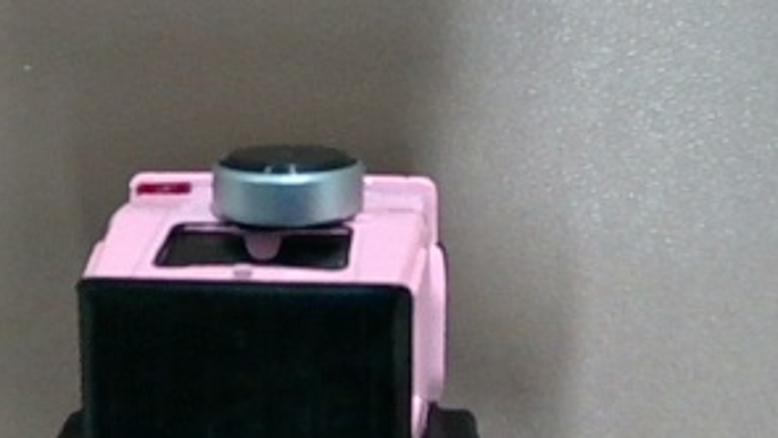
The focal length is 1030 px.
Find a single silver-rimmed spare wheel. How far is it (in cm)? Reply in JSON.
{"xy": [291, 186], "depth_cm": 13.1}
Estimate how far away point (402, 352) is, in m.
0.12
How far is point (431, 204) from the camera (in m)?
0.16
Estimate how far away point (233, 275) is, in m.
0.12
